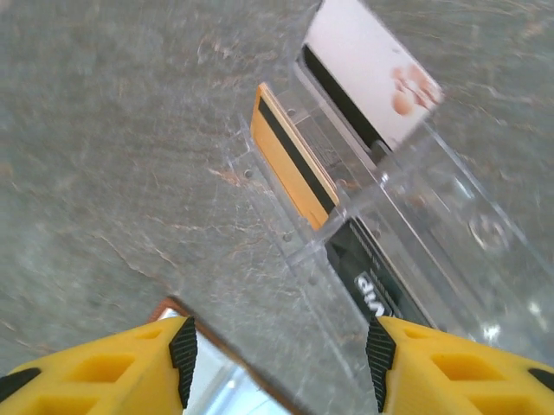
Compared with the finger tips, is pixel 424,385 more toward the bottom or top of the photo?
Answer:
Pixel 424,385 is closer to the bottom edge than the finger tips.
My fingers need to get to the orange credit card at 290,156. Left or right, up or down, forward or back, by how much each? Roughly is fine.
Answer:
It's 1 cm to the right, 1 cm up and 13 cm forward.
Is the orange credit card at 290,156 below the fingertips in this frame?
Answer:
No.
